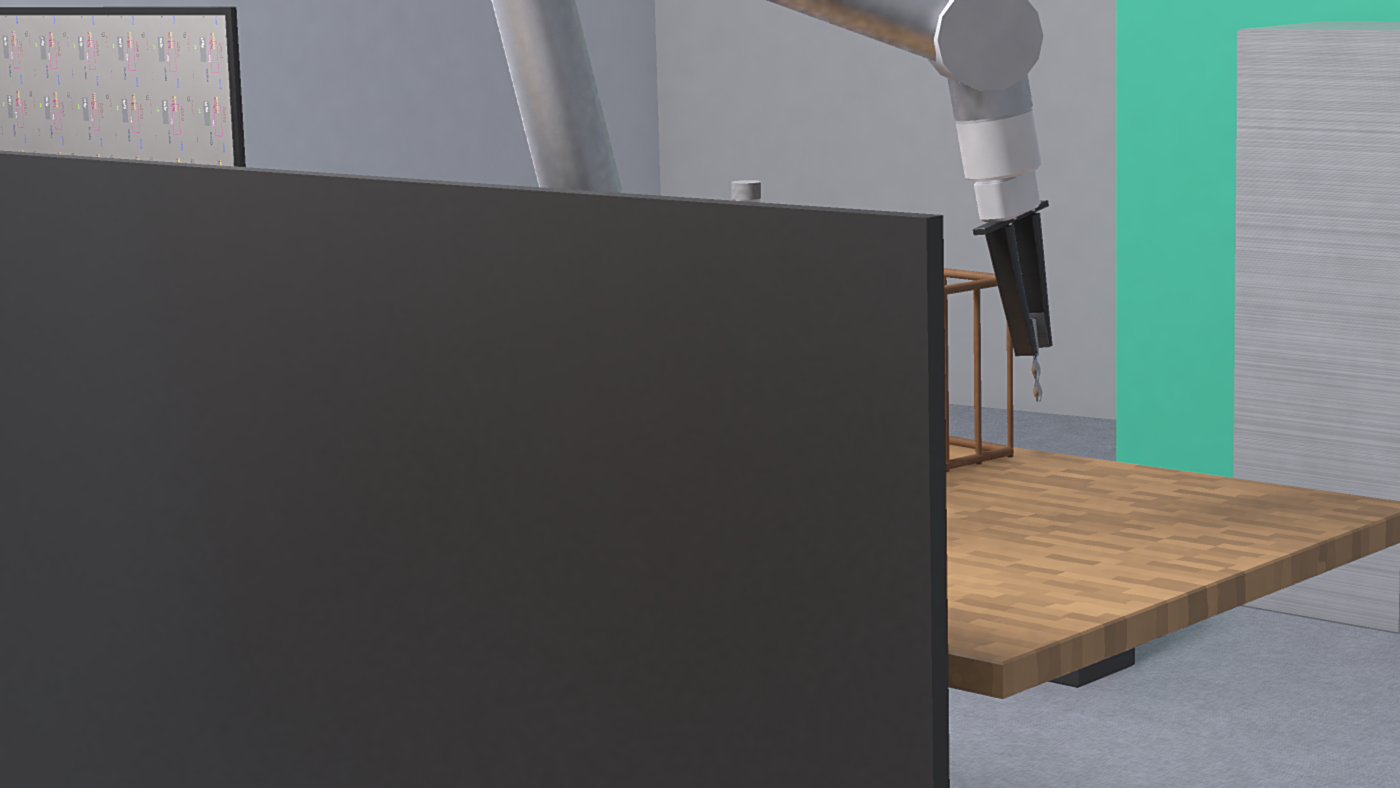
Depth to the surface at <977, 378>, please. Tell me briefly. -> Roughly 2.72 meters.
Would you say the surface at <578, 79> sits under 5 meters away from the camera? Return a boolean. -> true
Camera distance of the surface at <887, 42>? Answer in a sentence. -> I'd estimate 2.33 meters.
